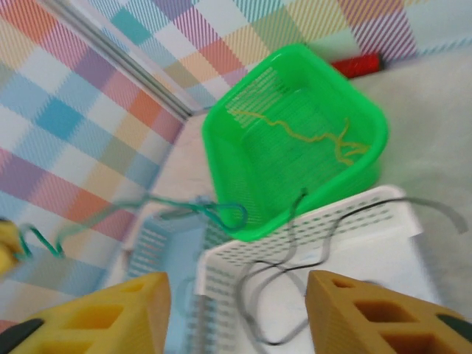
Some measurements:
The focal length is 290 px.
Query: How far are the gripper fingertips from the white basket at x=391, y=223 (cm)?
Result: 33.7
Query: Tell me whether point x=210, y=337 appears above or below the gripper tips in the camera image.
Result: below
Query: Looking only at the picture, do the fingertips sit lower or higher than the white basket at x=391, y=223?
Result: lower
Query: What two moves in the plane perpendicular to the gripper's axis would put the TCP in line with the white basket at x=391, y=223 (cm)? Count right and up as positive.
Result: (19.8, -14.0)
